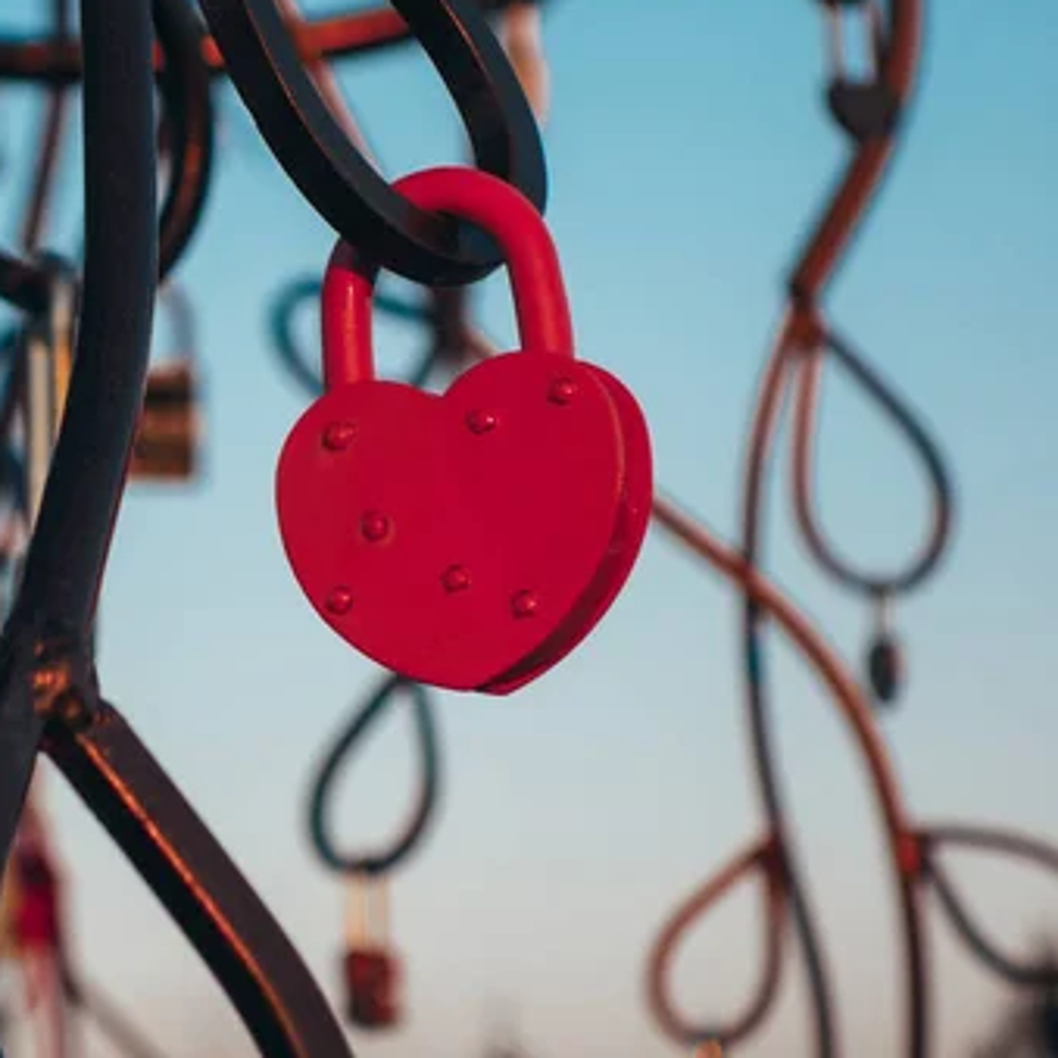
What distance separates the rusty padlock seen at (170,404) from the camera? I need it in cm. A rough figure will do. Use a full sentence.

The z-distance from the camera to the rusty padlock seen at (170,404) is 129 centimeters.

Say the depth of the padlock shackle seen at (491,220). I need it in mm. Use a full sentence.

In camera coordinates, the padlock shackle seen at (491,220) has a depth of 636 millimeters.

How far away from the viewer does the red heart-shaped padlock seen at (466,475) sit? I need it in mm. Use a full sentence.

The depth of the red heart-shaped padlock seen at (466,475) is 623 millimeters.

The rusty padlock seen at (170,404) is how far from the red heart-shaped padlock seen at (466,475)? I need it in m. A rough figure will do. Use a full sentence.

In the real scene, the red heart-shaped padlock seen at (466,475) and the rusty padlock seen at (170,404) are separated by 0.67 meters, point to point.

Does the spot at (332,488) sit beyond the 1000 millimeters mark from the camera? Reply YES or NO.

NO

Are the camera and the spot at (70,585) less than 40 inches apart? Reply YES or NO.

YES

